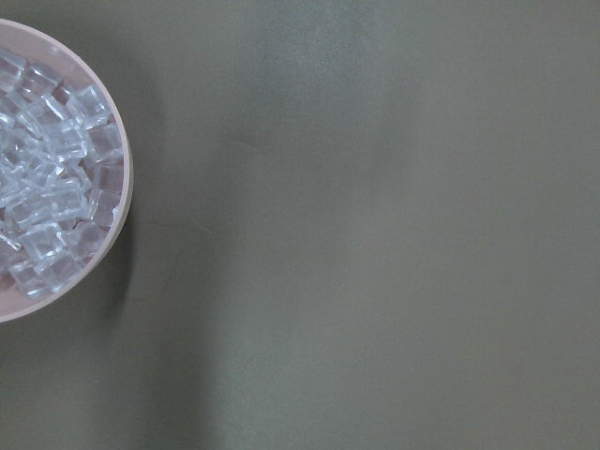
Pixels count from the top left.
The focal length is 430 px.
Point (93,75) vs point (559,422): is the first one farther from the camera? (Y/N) N.
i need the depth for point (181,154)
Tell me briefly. Roughly 38.1 cm.
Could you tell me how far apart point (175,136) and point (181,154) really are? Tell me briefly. Looks like 1.6 cm.
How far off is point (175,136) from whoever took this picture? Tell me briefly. The camera is 38.1 cm from point (175,136).
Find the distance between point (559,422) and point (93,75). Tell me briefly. Straight line: 48.8 cm.
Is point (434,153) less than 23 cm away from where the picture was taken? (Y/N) N.
